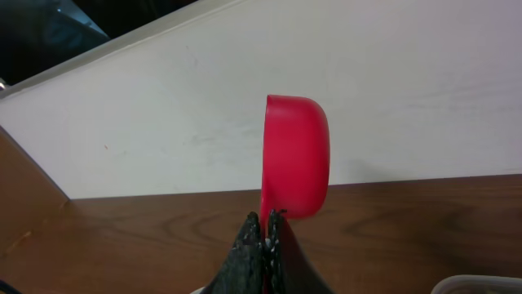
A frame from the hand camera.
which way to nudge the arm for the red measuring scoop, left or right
right

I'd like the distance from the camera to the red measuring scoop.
~10.3 centimetres

